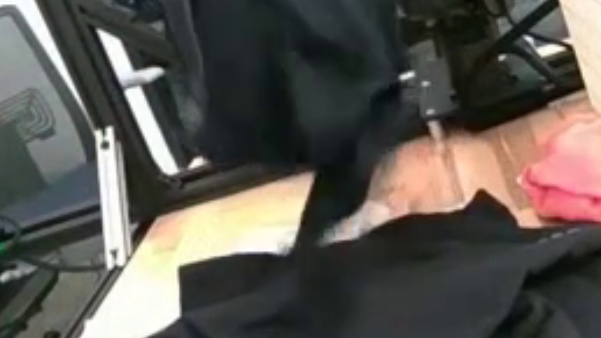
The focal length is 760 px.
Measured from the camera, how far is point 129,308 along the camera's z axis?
1.911ft

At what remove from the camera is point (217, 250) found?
0.637 metres

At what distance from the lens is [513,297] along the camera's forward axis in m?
0.291

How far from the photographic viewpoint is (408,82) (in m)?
0.752

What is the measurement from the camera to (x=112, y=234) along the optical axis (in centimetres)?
71.5

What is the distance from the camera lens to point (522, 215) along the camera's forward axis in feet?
1.682

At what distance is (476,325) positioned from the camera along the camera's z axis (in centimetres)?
28.5

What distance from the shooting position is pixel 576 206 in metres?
0.474

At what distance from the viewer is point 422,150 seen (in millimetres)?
691
